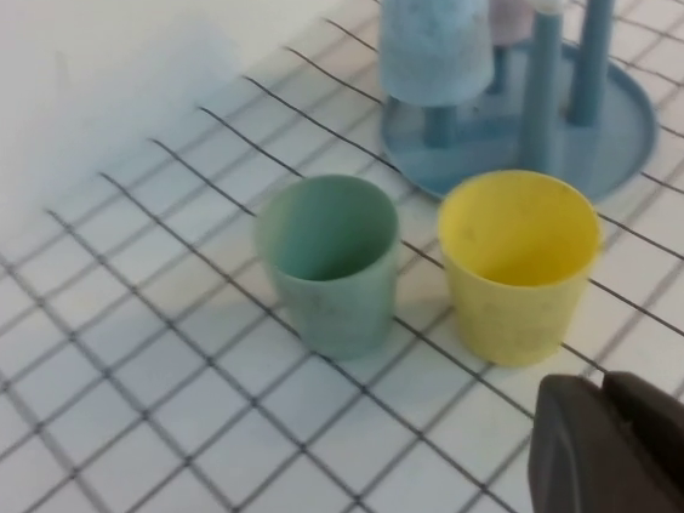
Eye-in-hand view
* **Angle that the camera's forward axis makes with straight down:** 41 degrees
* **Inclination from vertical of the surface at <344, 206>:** 25 degrees
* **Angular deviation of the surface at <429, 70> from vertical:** 12 degrees
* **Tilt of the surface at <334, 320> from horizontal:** 80 degrees
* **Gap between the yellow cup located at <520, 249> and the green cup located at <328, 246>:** 2 cm
